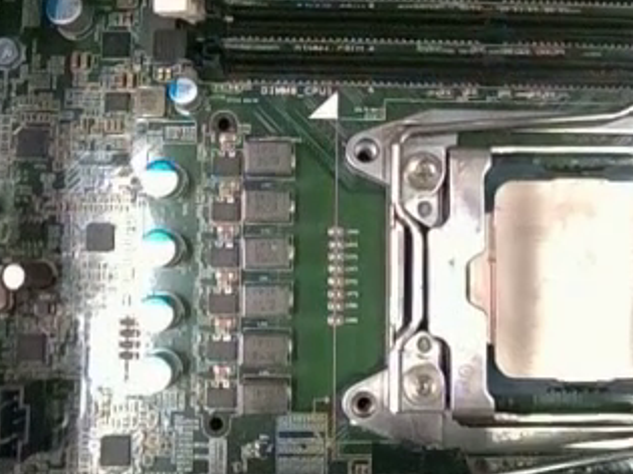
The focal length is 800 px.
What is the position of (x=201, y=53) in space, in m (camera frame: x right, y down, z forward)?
(-0.025, -0.040, 0.172)

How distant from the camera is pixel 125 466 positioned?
0.181 metres

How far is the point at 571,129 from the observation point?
17.8 centimetres

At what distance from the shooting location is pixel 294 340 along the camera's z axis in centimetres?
18.2

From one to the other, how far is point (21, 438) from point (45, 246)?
0.042 m

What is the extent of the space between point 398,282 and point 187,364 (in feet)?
0.166

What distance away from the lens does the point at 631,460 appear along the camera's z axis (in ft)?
0.578

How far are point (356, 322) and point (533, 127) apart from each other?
6.0 centimetres

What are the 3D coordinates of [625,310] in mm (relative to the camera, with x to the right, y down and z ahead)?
(68, 16, 172)

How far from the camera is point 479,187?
0.175m

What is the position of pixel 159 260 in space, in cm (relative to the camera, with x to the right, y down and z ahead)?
(-3.4, 0.5, 17.5)

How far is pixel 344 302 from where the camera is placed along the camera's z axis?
0.182 meters

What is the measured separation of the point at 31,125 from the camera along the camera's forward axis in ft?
0.609

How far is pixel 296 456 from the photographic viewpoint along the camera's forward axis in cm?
18.1

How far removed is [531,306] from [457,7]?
0.071 metres

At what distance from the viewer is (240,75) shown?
7.12 inches

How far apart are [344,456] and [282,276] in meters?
0.042

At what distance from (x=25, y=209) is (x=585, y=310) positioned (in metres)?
0.128
